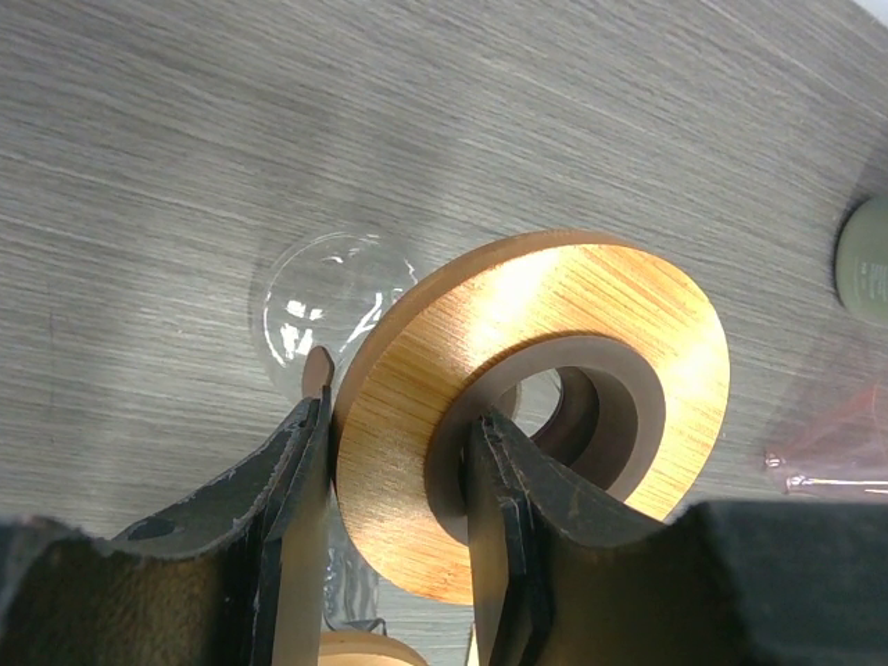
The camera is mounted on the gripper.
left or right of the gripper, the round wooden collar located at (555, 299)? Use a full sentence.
The round wooden collar located at (555, 299) is positioned to the gripper's right.
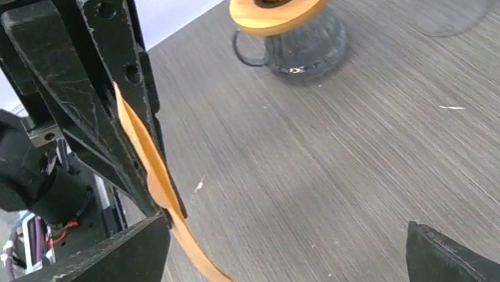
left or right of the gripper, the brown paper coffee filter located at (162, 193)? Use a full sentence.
The brown paper coffee filter located at (162, 193) is positioned to the gripper's left.
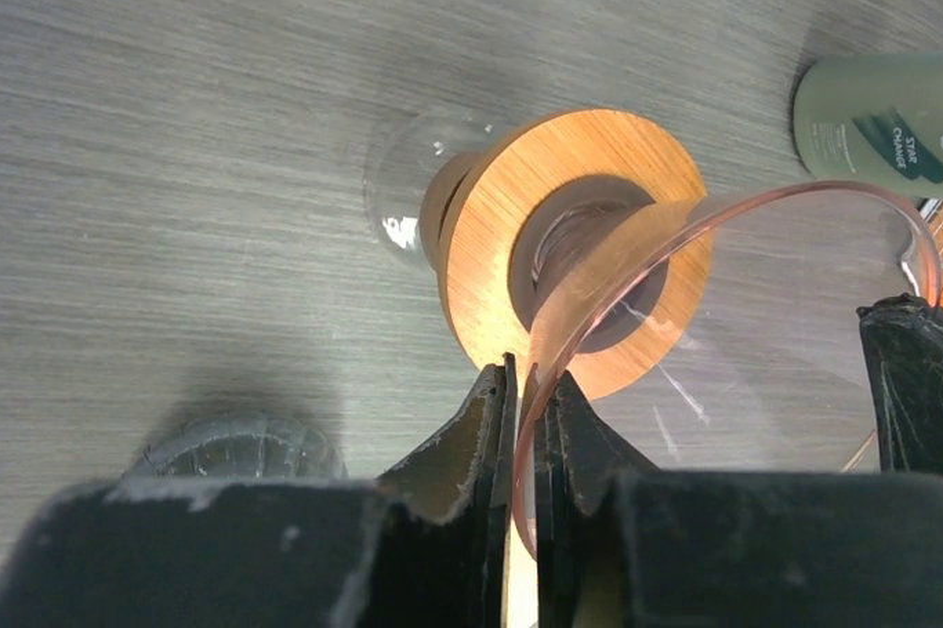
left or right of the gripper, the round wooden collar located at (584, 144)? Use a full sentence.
The round wooden collar located at (584, 144) is positioned to the gripper's right.
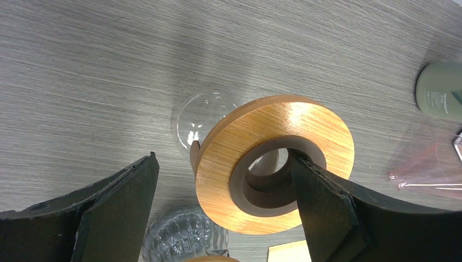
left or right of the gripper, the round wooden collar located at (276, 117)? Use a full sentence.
The round wooden collar located at (276, 117) is positioned to the gripper's right.
